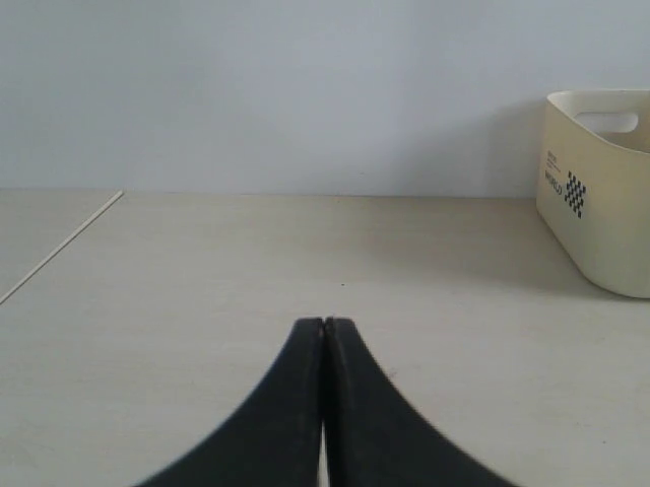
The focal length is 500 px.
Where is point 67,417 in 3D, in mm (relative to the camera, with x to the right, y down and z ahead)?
(-190, 146, 376)

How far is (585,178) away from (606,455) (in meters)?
0.25

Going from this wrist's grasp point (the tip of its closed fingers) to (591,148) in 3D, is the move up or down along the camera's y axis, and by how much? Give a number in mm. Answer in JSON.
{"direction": "up", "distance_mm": 98}

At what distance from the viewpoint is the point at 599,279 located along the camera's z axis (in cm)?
47.8

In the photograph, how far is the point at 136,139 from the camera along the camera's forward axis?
667mm

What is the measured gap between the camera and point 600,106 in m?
0.56

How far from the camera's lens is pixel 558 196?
0.55 metres

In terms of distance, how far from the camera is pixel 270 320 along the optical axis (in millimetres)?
465

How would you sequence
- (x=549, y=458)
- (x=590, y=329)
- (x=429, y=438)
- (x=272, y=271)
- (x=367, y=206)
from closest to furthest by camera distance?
1. (x=429, y=438)
2. (x=549, y=458)
3. (x=590, y=329)
4. (x=272, y=271)
5. (x=367, y=206)

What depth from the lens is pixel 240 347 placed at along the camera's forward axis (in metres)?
0.43

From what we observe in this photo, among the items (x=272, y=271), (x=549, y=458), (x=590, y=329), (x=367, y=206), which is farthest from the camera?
(x=367, y=206)

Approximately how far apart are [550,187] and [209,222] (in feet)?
1.35

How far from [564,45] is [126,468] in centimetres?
57.6

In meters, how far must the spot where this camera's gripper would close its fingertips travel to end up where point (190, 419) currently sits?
0.29

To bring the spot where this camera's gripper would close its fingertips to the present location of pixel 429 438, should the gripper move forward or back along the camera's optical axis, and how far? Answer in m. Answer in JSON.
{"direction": "back", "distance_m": 0.049}

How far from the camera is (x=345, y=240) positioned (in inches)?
23.04

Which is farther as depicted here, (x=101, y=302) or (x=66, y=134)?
(x=66, y=134)

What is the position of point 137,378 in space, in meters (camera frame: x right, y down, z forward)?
(-0.150, 0.128, 0.408)

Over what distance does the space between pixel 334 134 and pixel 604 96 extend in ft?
1.01

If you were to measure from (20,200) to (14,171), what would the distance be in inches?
1.62

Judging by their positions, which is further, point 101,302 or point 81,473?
point 101,302

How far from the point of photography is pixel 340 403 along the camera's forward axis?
0.295 ft

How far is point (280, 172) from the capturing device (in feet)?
2.20

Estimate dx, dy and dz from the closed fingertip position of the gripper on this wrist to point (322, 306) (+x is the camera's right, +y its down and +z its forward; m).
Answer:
(-0.002, 0.050, 0.359)

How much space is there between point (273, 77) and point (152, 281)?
0.28 m

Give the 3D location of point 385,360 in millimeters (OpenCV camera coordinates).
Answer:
(51, 114, 411)

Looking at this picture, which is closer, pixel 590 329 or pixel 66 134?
pixel 590 329
